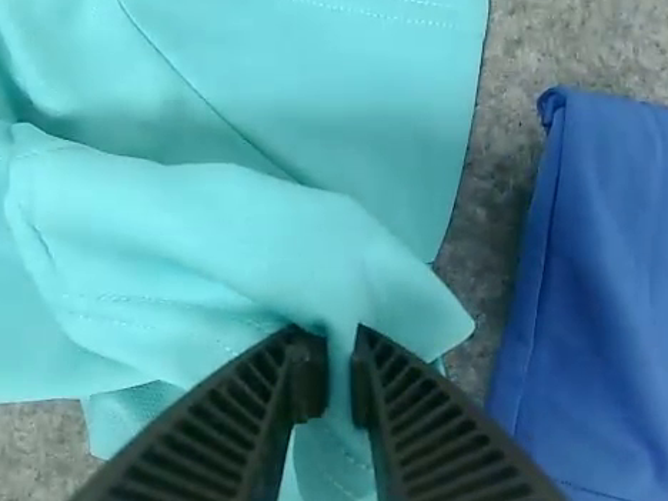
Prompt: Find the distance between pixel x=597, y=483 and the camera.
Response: 214 mm.

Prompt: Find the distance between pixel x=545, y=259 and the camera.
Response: 214 mm.

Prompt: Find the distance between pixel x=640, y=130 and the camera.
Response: 216 mm.

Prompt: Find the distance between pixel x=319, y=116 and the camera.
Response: 224 mm.

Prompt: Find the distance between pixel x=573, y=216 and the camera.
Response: 211 mm.

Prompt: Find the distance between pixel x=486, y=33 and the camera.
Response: 234 mm.

